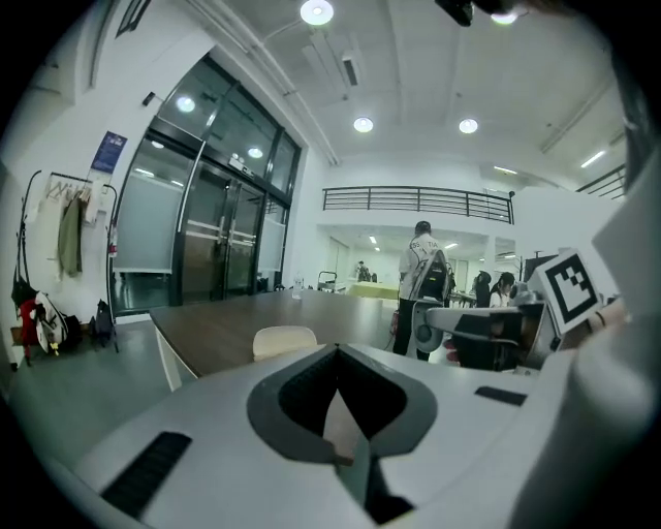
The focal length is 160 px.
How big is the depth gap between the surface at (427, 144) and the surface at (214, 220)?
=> Just about 4.0 ft.
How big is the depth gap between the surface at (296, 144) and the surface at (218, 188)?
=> Just about 5.2 ft.
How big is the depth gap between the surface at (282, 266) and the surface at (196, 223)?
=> Just about 6.3 ft.
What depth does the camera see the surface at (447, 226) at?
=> Approximately 11.5 ft.
